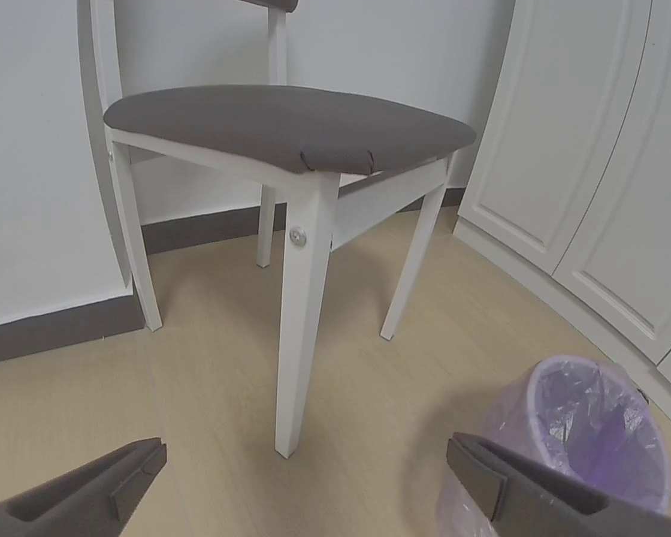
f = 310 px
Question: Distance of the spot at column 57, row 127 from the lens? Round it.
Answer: 31 centimetres

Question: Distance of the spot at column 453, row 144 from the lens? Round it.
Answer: 33 centimetres

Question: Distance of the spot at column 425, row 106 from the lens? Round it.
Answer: 103 centimetres

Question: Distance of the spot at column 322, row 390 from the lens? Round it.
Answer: 52 centimetres

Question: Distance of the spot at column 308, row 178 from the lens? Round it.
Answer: 18 centimetres

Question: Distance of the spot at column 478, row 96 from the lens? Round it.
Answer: 113 centimetres

